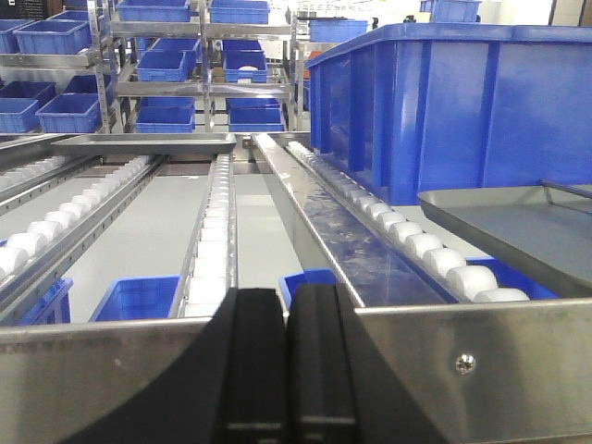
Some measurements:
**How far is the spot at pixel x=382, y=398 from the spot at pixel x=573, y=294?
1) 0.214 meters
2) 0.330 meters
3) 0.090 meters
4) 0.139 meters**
1)

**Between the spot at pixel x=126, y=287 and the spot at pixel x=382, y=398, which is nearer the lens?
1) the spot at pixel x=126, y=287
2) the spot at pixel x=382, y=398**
2)

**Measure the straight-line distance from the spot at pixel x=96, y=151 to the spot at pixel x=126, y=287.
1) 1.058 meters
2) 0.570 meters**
2)

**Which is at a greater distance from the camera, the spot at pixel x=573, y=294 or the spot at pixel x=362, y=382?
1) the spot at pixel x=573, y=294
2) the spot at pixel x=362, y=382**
1)

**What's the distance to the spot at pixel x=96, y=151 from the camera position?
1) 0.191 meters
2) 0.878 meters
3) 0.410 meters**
2)

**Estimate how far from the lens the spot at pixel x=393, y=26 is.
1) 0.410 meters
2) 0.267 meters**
1)

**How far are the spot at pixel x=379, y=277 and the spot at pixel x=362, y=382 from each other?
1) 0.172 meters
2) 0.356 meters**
1)

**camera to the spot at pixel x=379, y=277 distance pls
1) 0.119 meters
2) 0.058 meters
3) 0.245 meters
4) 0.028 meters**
3)

